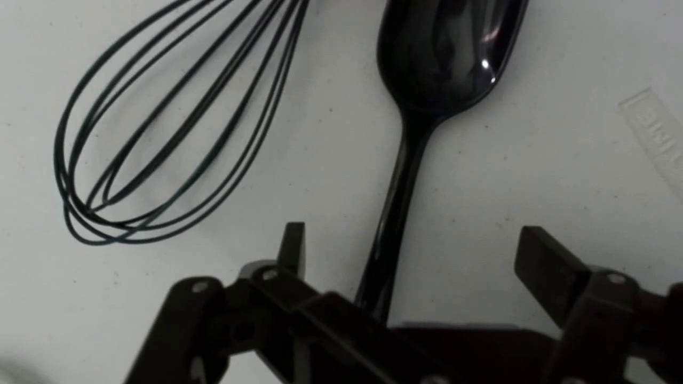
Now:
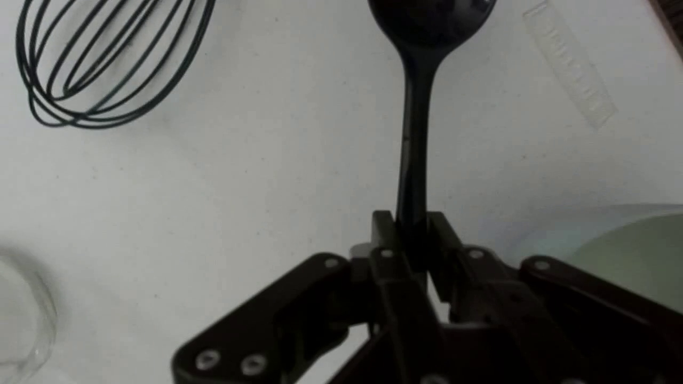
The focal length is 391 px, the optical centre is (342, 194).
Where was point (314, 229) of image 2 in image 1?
hidden
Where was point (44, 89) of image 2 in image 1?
[82, 200]
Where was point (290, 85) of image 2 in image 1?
[352, 188]
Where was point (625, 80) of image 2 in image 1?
out of view
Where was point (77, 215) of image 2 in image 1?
[110, 334]
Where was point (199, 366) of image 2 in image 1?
on the gripper
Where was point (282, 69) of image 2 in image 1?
[344, 170]
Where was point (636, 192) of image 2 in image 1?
out of view
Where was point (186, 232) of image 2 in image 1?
hidden
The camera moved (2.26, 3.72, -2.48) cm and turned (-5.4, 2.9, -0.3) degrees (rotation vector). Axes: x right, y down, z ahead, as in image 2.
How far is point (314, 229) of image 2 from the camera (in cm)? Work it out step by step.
Same point in image 1: hidden, so can't triangulate
Estimated depth ~ 21.9 cm
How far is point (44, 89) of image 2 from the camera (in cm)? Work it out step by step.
Same point in image 1: (82, 200)
Lens distortion: small
With the camera's turn undone = (82, 200) rotated by (5.4, -2.9, 0.3) degrees = (52, 161)
Shift in y = 161 - 89 = 72 px
Pixels from centre = 161 - 194 = -33 px
Depth = (focal length * move down - pixels from centre * move ahead) / shift = (391 * 3.72 - (-33) * (-2.48)) / 72 = (1454.52 - 81.84) / 72 = 1372.68 / 72 = 19.1 cm
